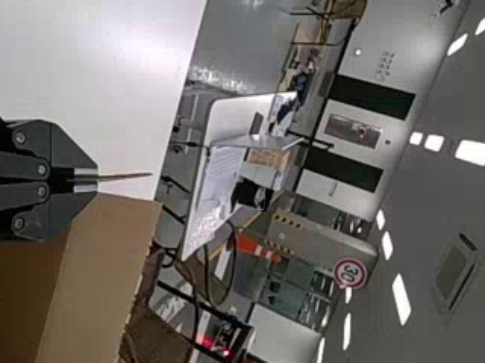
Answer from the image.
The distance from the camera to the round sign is 4.64 meters.
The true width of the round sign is 0.42 meters.
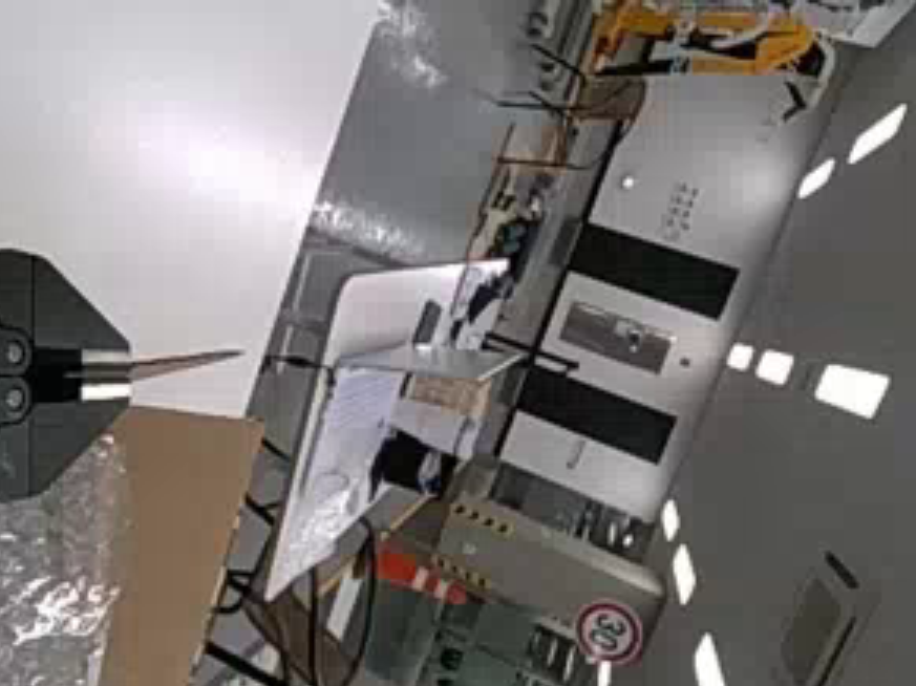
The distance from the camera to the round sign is 4.65 meters.
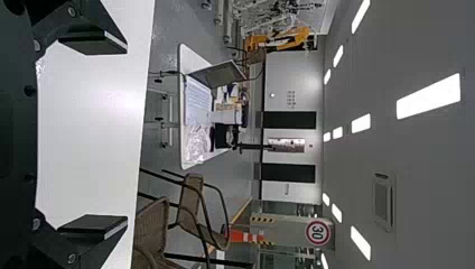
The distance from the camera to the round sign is 4.46 meters.
